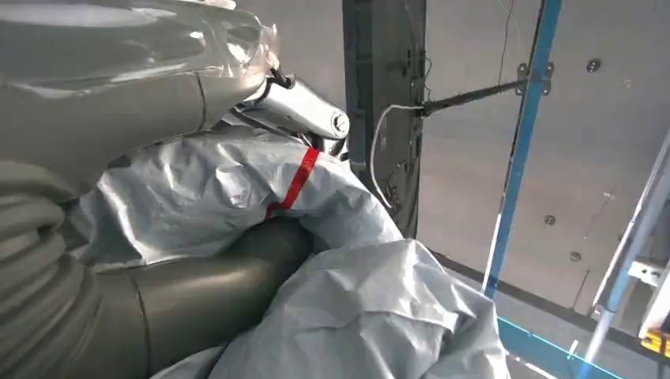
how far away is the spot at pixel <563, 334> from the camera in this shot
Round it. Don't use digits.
One hundred fifty-two centimetres.
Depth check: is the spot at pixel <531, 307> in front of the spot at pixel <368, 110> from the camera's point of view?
No.
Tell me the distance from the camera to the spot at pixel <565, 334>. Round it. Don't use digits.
One hundred fifty-two centimetres.
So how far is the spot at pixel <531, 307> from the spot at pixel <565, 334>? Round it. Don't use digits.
Seventeen centimetres.
